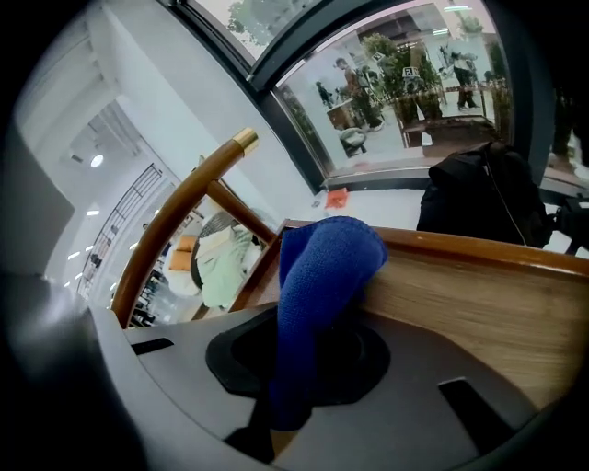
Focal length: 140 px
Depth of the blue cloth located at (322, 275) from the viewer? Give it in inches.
The blue cloth located at (322, 275) has a depth from the camera of 2.2 in.

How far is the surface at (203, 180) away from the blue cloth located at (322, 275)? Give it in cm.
In the real scene, the surface at (203, 180) and the blue cloth located at (322, 275) are separated by 15.0 cm, point to point.

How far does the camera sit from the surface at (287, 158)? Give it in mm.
The surface at (287, 158) lies at roughly 634 mm from the camera.

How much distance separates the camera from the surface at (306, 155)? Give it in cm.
From the viewpoint of this photo, the surface at (306, 155) is 68.7 cm away.

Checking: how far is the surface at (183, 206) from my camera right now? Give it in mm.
The surface at (183, 206) appears at a camera distance of 115 mm.

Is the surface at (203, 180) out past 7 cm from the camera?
Yes.

